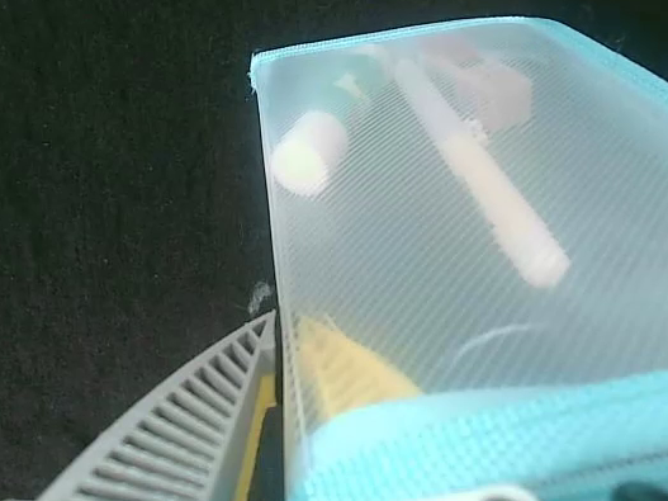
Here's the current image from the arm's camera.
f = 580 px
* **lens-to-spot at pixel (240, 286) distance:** 12 inches
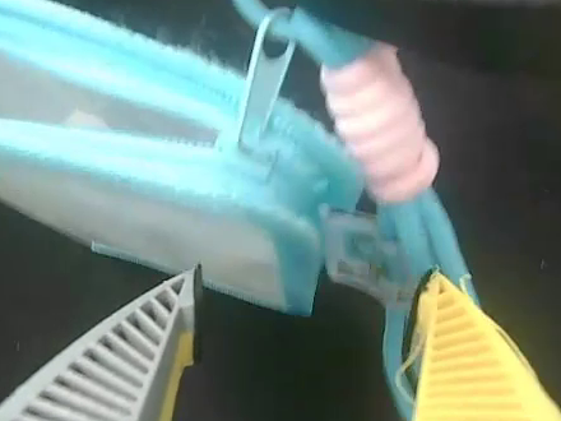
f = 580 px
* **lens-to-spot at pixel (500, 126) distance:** 17 inches
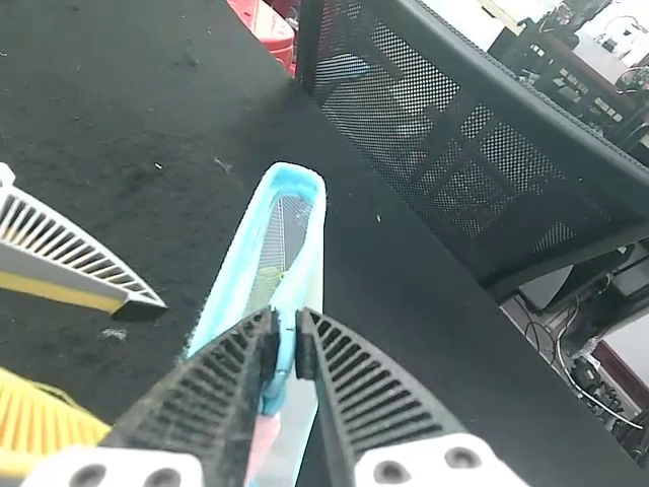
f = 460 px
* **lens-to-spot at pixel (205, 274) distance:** 15 inches
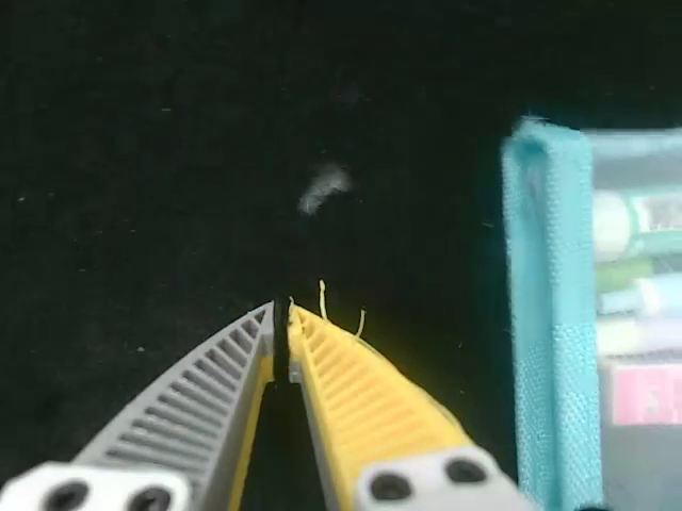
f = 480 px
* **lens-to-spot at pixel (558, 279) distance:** 5 inches
